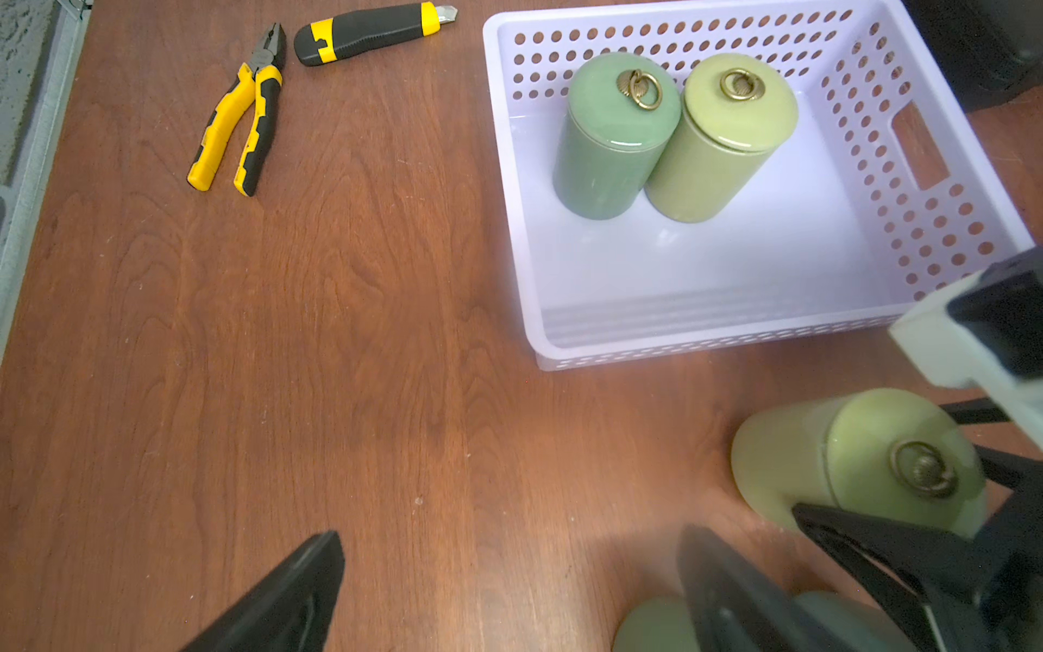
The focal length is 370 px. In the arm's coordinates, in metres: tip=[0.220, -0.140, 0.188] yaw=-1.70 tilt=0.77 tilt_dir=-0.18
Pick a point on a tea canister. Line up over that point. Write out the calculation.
Tea canister: at (835, 451)
Spot straight below the gripper: (501, 487)
Offset right in the picture: about 0.165 m
Offset up in the picture: about 0.021 m
Picture right, in the arm's axes = (cos(yaw), sin(yaw)) = (cos(-1.70), sin(-1.70)) = (-0.129, -0.992)
Picture up, in the arm's axes = (-sin(yaw), cos(yaw)) = (0.992, -0.129)
Move = offset right * picture right + offset up * picture up = 0.165 * (-0.129, -0.992) + 0.021 * (0.992, -0.129) = (0.000, -0.166) m
Goal = tip + move = (0.220, -0.140) + (0.000, -0.166) = (0.220, -0.306) m
Length of the move = sqrt(0.000^2 + (-0.166)^2) = 0.166 m
Lined up already (within 0.02 m)? 0.166 >= 0.02, so no
